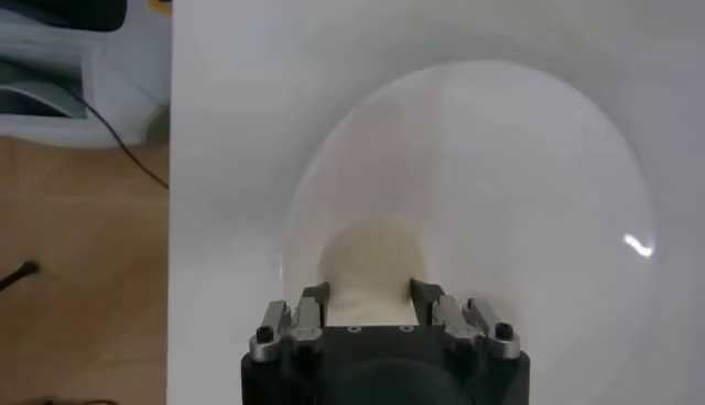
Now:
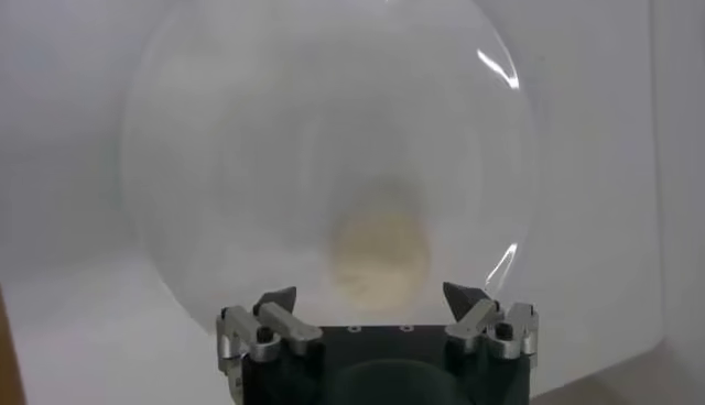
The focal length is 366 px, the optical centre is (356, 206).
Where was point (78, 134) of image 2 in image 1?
[249, 196]
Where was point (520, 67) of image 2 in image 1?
[645, 184]
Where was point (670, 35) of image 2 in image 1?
out of view
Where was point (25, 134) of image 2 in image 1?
[213, 191]
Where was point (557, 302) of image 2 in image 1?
out of view
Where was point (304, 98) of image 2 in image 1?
[435, 191]
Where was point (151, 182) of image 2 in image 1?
[298, 247]
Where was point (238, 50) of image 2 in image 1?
[390, 144]
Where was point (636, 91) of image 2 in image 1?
out of view
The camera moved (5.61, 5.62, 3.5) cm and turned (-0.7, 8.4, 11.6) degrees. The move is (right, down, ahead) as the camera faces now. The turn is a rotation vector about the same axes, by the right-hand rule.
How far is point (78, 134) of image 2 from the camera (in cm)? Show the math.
In image 1: (249, 196)
Lens distortion: small
Without the rotation = (249, 196) rotated by (0.7, -8.4, -11.6) degrees = (188, 219)
Parallax in x = 188 - 78 = 110 px
Pixels from centre = 188 - 356 = -168 px
Depth = (focal length * move right - pixels from centre * move ahead) / parallax = (366 * 5.61 - (-168) * 3.5) / 110 = (2053.26 - (-588)) / 110 = 2641.26 / 110 = 24.0 cm
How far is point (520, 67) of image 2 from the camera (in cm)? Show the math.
In image 1: (645, 184)
Lens distortion: small
Without the rotation = (645, 184) rotated by (0.7, -8.4, -11.6) degrees = (558, 135)
Parallax in y = 135 - 67 = 68 px
Pixels from centre = 135 - 206 = -71 px
Depth = (focal length * move down - pixels from centre * move ahead) / parallax = (366 * 5.62 - (-71) * 3.5) / 68 = (2056.92 - (-248.5)) / 68 = 2305.42 / 68 = 33.9 cm
